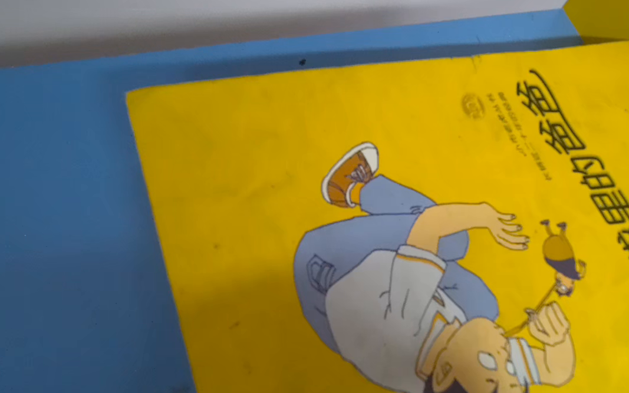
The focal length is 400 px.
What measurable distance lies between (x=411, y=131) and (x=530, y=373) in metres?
0.075

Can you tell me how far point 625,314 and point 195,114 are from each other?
0.138 m

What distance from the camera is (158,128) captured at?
0.114 metres

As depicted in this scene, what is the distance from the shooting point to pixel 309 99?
4.91 inches

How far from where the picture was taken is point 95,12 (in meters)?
0.303

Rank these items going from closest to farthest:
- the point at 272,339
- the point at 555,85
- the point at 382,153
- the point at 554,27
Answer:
the point at 272,339 → the point at 382,153 → the point at 555,85 → the point at 554,27

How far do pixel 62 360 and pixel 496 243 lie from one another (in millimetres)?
120

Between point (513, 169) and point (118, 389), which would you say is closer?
point (118, 389)

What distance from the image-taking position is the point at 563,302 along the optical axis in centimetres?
10.6

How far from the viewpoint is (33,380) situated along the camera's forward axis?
0.104 m

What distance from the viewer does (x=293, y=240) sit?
10.4 cm

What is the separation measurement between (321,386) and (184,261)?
43 mm

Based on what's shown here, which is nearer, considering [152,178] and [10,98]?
[152,178]

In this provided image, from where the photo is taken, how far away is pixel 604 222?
121mm

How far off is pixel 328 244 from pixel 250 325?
0.028m

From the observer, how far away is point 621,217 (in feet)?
0.402

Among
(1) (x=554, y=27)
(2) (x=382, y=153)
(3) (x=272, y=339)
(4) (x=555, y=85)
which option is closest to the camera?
(3) (x=272, y=339)

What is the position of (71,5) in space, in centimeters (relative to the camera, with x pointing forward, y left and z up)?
(29.7, 15.3, 11.3)

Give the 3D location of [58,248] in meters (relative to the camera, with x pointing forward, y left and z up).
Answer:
(0.118, 0.068, -0.014)

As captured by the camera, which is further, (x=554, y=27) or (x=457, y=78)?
(x=554, y=27)

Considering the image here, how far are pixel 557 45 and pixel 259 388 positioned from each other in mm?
191

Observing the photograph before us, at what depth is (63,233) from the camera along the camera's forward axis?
0.120m

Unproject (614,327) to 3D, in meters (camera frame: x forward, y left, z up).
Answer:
(0.105, -0.090, -0.037)
